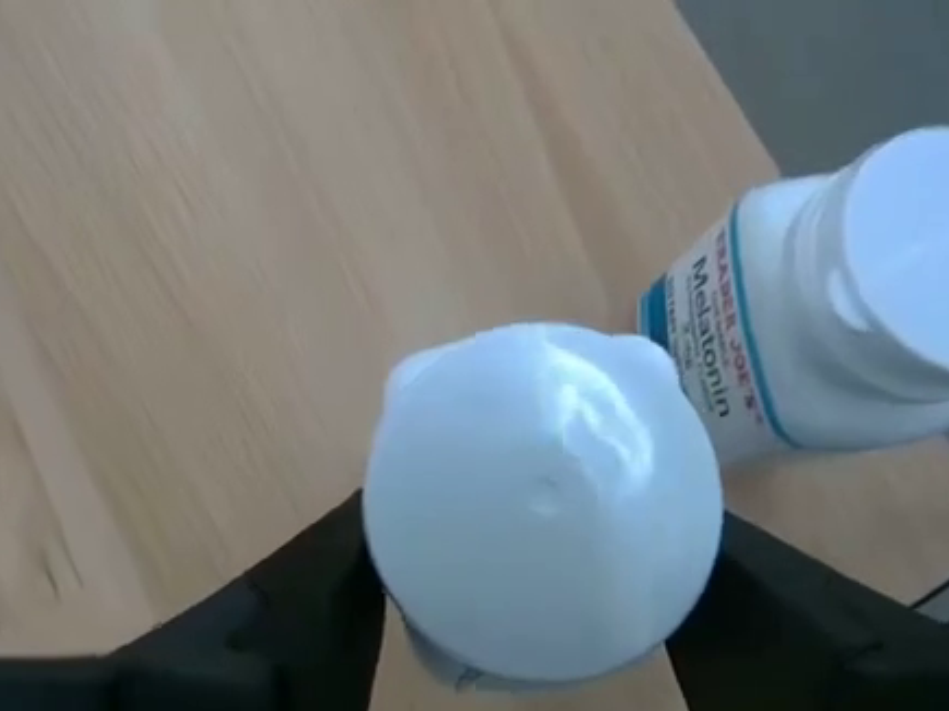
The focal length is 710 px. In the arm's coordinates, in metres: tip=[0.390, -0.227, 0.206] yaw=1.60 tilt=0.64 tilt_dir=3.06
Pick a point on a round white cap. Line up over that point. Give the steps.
Round white cap: pixel (539, 524)
Where the gripper would land: (515, 518)
Error right in the image ≈ -0.004 m
Error up in the image ≈ -0.005 m
Image right, in the arm's axes = (cos(yaw), sin(yaw)) = (cos(1.60), sin(1.60)) = (-0.029, 1.000)
Image up, in the arm's axes = (-sin(yaw), cos(yaw)) = (-1.000, -0.029)
Move = error right × image right + error up × image up = -0.004 × (-0.029, 1.000) + (-0.005) × (-1.000, -0.029) = (0.005, -0.004) m
New position = tip + move = (0.390, -0.227) + (0.005, -0.004) = (0.395, -0.231) m
Distance to move = √(0.005² + (-0.004)²) = 0.006 m
Lined up before moving (within 0.02 m)? 0.006 < 0.02, so yes
